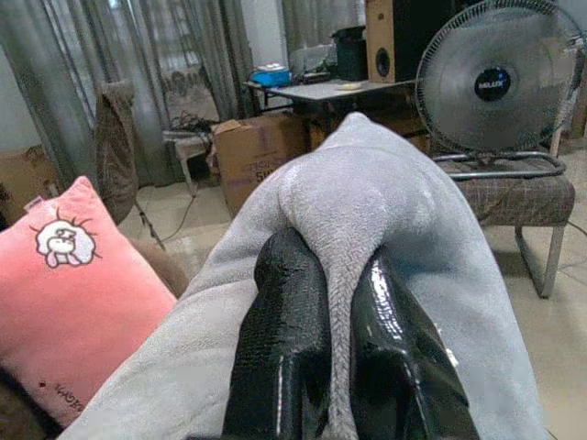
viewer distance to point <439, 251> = 109mm.
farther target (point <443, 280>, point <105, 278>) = Point <105, 278>.
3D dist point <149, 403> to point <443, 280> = 85mm.
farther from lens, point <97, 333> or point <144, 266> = Point <144, 266>.
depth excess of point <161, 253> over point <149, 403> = 700mm.
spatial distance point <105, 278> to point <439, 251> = 588mm.
